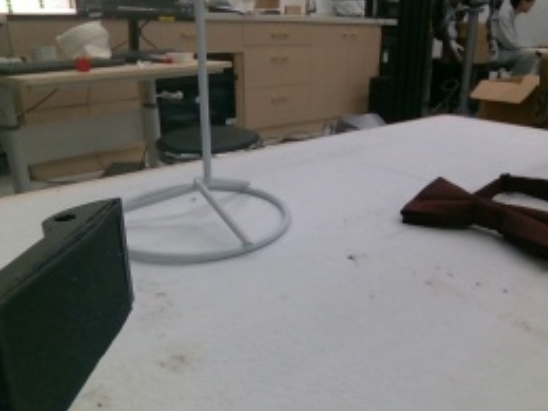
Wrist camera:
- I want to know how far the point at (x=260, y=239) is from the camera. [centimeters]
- approximately 30 cm
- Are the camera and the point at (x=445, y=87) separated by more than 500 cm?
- no
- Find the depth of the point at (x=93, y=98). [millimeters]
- approximately 2377 mm
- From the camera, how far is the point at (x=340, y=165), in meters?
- approximately 0.47 m
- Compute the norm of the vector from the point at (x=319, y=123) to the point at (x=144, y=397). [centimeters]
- approximately 331 cm
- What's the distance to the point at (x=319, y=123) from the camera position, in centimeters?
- approximately 340 cm
